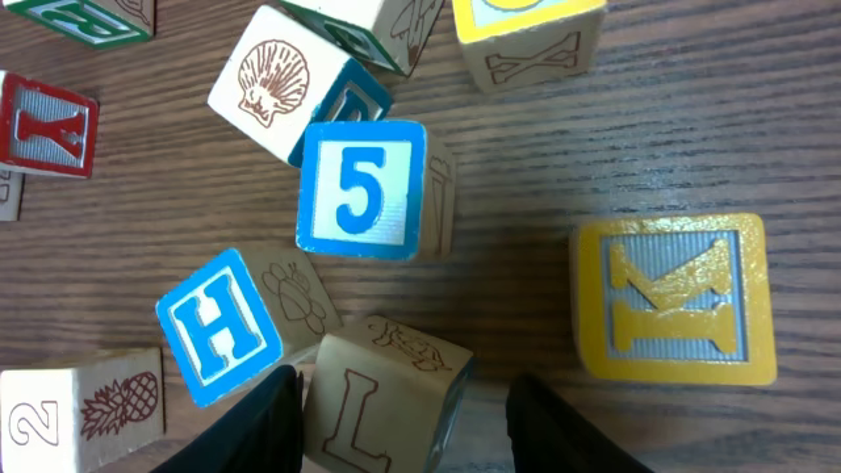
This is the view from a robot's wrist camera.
The horizontal and vertical correction to target the blue-edged cube at (377, 171) is 0.8 cm left and 4.5 cm up.
The yellow cube at (670, 271) lies to the gripper's right.
To bring the jaws onto the yellow cube at (670, 271) vertically in the wrist view, the gripper should travel 3.4 cm up.
Looking down the gripper's axis, the fingertips are behind the blue-edged cube at (377, 171) by 1.8 cm.
The yellow cube at (670, 271) sits 7.6 cm from the camera.
